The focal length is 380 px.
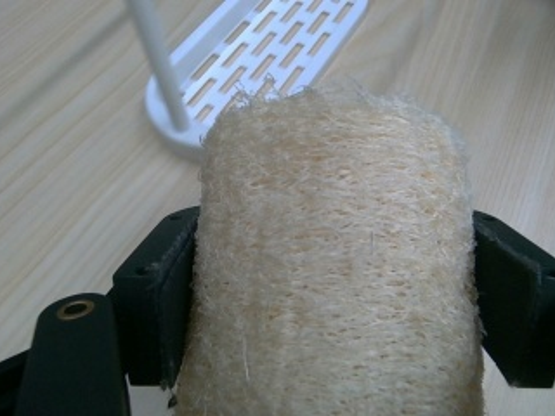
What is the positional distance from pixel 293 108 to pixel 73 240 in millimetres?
133

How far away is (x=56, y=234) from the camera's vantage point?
0.546 feet

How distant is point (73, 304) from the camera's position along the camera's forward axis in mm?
69

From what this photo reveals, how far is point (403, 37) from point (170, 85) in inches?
5.91

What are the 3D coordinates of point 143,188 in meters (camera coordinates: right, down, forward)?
(-0.062, -0.009, 0.176)

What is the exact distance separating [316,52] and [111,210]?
13.7 centimetres

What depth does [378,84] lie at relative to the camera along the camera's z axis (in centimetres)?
20.6

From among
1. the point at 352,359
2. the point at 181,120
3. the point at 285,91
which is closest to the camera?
the point at 352,359

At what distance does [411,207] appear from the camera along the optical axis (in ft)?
0.229

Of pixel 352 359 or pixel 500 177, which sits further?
pixel 500 177

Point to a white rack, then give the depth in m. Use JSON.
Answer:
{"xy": [262, 52], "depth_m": 0.212}

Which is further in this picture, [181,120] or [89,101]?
[89,101]

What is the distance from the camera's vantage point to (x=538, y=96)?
0.202 metres

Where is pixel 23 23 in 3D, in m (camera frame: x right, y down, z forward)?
(-0.151, -0.110, 0.227)

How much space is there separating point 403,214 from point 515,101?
180 mm

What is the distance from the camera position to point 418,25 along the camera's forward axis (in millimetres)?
227

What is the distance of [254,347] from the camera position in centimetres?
6.5

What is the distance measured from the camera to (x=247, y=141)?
0.076 m
